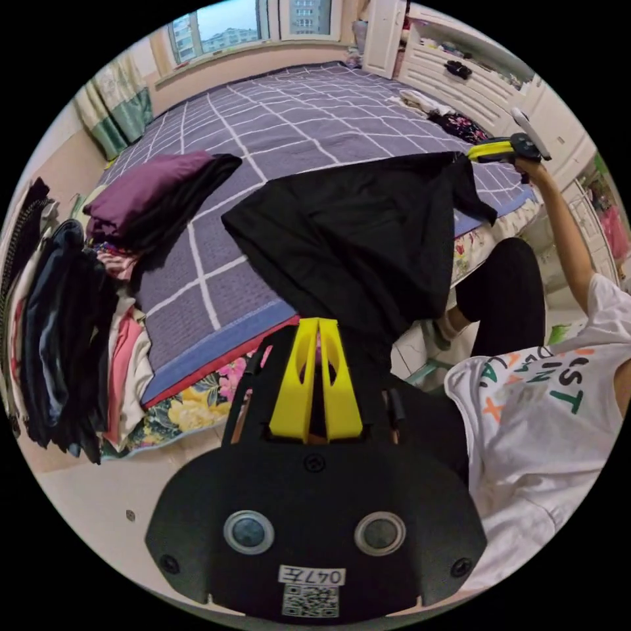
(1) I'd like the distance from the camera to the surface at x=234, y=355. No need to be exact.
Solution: 0.24 meters
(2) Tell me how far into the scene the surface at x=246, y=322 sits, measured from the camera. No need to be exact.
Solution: 0.24 meters
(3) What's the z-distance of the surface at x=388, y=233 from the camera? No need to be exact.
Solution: 0.28 meters
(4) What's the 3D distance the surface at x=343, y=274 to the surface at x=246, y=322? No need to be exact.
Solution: 0.15 meters
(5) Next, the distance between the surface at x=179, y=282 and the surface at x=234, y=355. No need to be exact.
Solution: 0.16 meters
